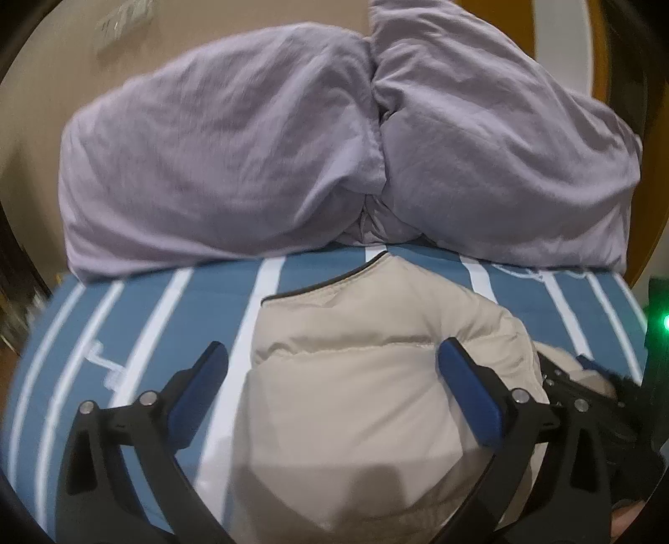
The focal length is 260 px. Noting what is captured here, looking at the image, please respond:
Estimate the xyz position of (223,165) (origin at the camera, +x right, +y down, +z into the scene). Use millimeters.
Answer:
(-125, -123, 257)

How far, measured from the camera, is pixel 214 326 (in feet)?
0.829

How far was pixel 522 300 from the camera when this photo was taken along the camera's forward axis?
25.2cm

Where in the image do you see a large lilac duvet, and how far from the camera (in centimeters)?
(272, 159), 25.8 centimeters

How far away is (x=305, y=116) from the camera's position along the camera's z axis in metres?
0.246

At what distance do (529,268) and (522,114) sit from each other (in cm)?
21.0

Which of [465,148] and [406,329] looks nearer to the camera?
[406,329]

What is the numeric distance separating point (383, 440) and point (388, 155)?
281 millimetres

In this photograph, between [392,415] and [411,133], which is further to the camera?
[411,133]

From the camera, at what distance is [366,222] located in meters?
0.326

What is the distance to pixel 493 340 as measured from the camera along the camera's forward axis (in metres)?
0.123

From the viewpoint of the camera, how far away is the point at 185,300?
28.0cm

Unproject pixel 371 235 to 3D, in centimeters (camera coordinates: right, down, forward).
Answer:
(5.1, -5.1, 33.5)

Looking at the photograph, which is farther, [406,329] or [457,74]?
[457,74]

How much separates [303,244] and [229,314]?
12.9 centimetres

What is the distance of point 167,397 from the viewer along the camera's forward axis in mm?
66

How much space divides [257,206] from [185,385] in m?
0.240

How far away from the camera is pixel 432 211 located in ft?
0.922

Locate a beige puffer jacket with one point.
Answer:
[356,377]
